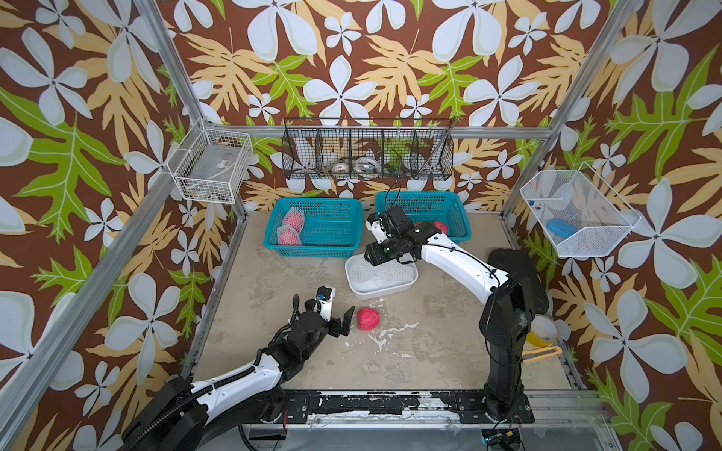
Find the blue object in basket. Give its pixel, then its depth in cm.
(560, 227), 80.2 cm
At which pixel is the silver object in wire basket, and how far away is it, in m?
(367, 165), 0.989 m
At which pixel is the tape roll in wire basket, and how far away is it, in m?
(338, 168), 0.979 m
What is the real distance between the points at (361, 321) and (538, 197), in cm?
81.7
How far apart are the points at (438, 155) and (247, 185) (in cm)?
77.4
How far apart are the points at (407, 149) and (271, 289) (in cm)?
70.3
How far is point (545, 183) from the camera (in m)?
1.018
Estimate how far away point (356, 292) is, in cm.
91.4
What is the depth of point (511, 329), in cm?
51.1
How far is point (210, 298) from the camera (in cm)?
102.1
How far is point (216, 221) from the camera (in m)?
1.059
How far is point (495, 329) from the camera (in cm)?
51.5
